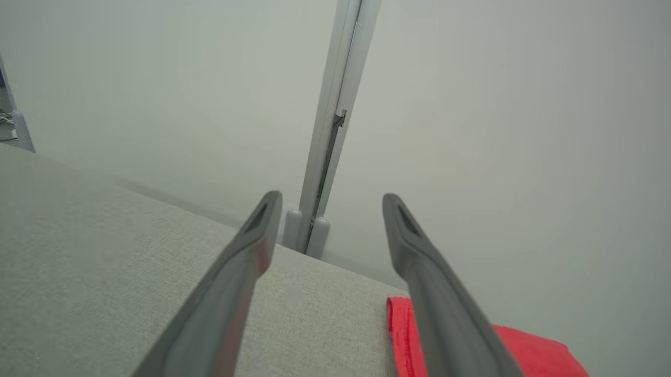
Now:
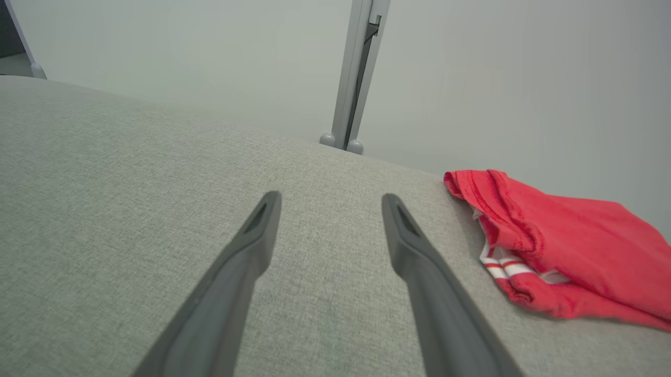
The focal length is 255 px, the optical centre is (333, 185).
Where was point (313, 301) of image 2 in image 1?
out of view
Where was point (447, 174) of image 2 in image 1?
[388, 300]
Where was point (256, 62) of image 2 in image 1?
[227, 136]
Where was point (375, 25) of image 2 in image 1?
[341, 117]
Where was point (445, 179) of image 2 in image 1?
[387, 305]
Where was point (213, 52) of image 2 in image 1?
[186, 123]
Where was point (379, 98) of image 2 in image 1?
[345, 181]
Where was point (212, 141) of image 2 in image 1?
[142, 255]
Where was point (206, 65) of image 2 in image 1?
[179, 133]
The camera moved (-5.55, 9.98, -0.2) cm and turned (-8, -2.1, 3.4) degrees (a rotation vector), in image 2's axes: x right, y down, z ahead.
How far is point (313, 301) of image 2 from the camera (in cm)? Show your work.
Match in image 1: out of view, so can't triangulate
Estimated depth: about 15.4 cm
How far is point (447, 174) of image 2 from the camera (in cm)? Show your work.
Match in image 1: (388, 300)
Lens distortion: small
Without the rotation = (388, 300) rotated by (8, 2.1, -3.4) degrees = (400, 257)
Shift in y = 257 - 174 = 83 px
Pixels from centre = 257 - 185 = 72 px
Depth = (focal length * move down - pixels from centre * move ahead) / shift = (255 * 9.98 - 72 * (-0.2)) / 83 = (2544.9 - (-14.4)) / 83 = 2559.3 / 83 = 30.8 cm
